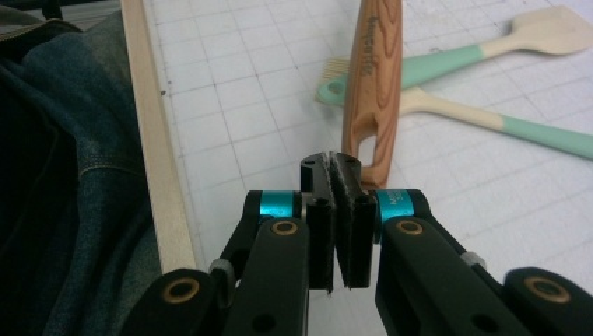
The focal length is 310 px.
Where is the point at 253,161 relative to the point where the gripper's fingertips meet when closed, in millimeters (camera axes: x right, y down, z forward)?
(-29, -9, 31)

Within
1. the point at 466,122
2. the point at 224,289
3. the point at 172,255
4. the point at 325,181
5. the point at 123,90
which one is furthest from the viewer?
the point at 123,90

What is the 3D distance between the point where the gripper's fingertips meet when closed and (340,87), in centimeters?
5.6

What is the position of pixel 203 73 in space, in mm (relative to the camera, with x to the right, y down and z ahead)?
(-52, -52, 168)

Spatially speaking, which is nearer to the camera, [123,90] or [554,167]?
[554,167]

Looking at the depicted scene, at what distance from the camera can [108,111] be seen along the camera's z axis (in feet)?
0.818

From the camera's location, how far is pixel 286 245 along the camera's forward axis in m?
0.064

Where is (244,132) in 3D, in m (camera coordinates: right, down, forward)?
(-0.026, -0.017, 0.151)

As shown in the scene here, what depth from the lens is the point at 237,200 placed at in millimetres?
133

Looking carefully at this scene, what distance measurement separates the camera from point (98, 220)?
200mm

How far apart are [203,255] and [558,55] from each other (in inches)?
9.39

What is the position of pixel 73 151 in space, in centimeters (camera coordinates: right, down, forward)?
(-16.3, -1.1, 22.1)

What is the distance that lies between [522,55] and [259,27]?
0.165 metres

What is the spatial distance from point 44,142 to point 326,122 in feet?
0.659

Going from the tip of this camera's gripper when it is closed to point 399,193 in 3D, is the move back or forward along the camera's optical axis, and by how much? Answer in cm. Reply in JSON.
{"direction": "back", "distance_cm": 2.8}

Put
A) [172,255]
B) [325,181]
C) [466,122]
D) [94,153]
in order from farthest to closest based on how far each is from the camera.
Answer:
[94,153] → [466,122] → [172,255] → [325,181]

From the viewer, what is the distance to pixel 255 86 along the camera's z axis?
165 millimetres

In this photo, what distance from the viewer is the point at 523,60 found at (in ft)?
0.610

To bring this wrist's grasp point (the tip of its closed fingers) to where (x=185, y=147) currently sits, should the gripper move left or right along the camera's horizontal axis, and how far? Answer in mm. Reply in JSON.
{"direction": "left", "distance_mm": 62}

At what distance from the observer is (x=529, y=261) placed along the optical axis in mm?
127

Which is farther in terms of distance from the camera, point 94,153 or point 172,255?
point 94,153

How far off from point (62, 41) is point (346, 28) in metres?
0.259

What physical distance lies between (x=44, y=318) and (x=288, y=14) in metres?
0.236

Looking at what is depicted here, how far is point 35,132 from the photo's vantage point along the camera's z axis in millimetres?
211

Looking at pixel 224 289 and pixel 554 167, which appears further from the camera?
pixel 554 167

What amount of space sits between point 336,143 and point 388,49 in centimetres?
4.8

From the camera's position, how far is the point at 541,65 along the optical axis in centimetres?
18.5
